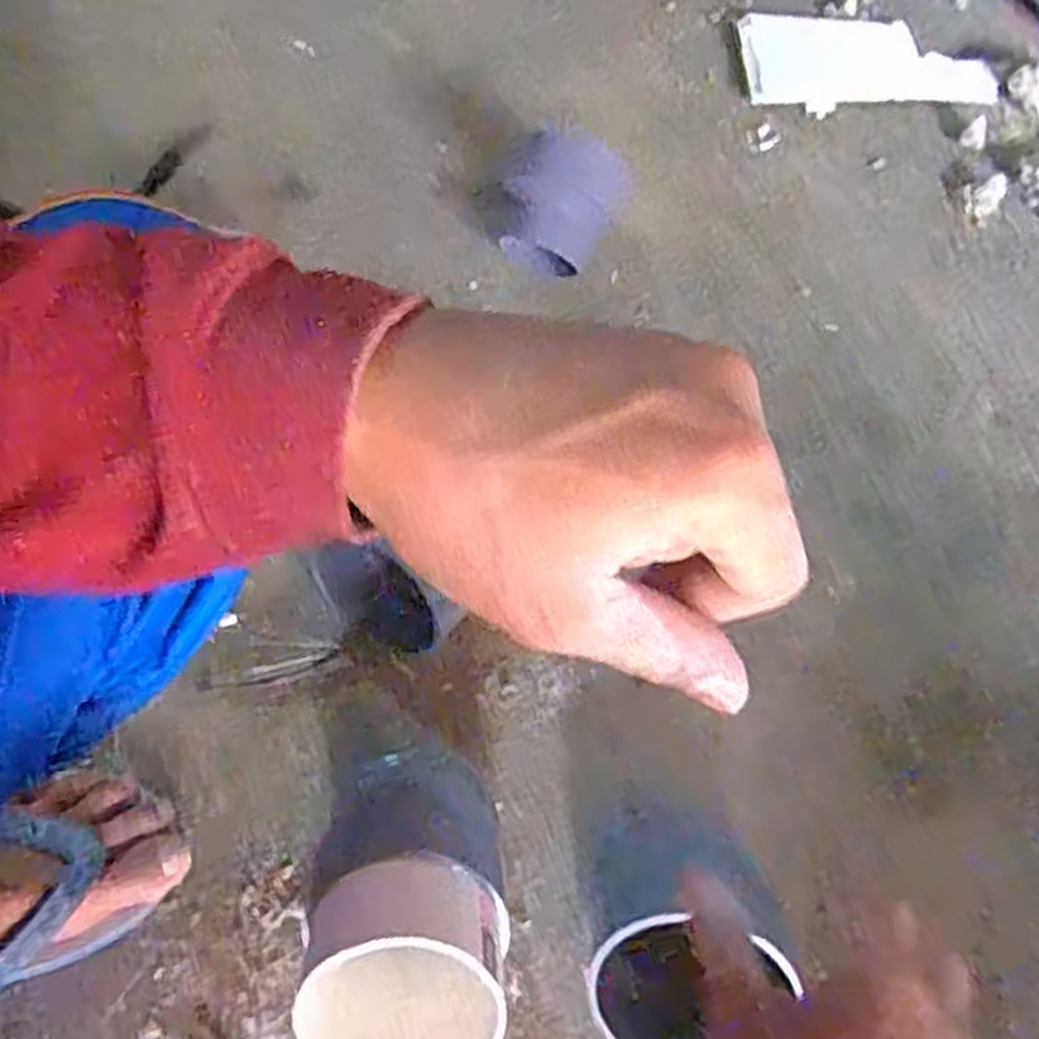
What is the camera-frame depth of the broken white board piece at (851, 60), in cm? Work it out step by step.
Edges: (740, 58), (991, 68)
Actual size parallel to the image plane ≈ 22.4 cm
Size in the image = sqrt((991 - 740)^2 + (68 - 58)^2) = 251 px
Focal length ≈ 930 px
Depth = focal length * actual size / size in the image = 930 * 22.4 / 251 = 83.0 cm
